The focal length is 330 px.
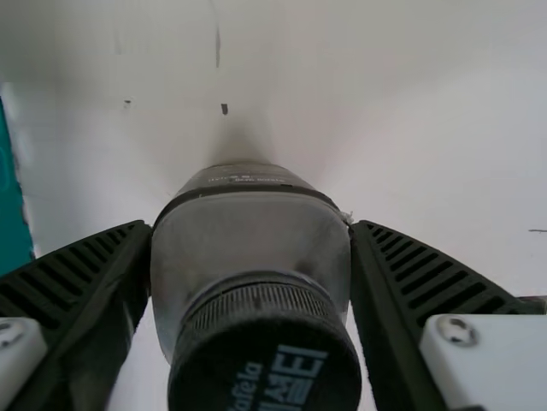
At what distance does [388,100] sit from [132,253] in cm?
18.6

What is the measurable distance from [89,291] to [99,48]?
0.536 ft

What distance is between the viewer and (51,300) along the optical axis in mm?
80

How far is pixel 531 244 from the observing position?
0.261 meters

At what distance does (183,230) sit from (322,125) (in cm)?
14.3

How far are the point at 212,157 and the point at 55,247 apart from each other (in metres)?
0.117

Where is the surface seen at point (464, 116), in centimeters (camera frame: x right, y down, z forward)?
(13.2, -5.8, 22.9)

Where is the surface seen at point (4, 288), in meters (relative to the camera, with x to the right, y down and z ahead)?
(-0.066, 0.021, 0.080)

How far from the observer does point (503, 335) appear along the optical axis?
63 millimetres

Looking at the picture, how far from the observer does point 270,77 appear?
0.207m

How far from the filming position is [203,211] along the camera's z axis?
10.2 cm

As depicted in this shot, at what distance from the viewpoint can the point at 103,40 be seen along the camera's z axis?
0.624 feet

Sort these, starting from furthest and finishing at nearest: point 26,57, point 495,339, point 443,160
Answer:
1. point 443,160
2. point 26,57
3. point 495,339

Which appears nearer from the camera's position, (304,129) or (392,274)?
(392,274)

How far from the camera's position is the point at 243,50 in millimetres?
201

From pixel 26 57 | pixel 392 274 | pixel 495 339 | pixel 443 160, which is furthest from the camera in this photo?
pixel 443 160

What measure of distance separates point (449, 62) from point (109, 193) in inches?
9.34

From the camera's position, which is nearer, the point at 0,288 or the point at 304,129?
the point at 0,288

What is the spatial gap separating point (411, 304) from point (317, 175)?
0.497 ft

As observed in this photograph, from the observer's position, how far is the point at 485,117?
23.1 cm

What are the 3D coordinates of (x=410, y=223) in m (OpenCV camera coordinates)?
(0.100, 0.017, 0.243)

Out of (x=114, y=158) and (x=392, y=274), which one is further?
(x=114, y=158)

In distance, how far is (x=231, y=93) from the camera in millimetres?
206
